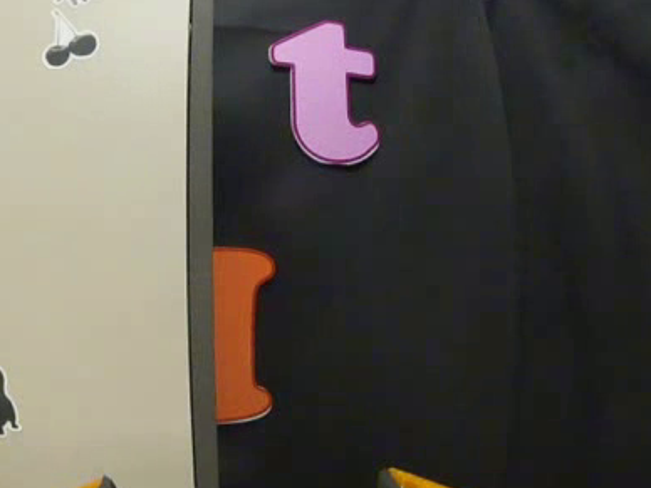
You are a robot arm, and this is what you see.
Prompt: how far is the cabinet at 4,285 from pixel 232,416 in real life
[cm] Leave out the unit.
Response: 53.8

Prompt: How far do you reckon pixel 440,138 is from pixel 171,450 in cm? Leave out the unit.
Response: 72.8

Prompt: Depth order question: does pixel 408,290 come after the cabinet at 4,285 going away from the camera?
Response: yes

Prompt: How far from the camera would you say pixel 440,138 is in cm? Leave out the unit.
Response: 88.4

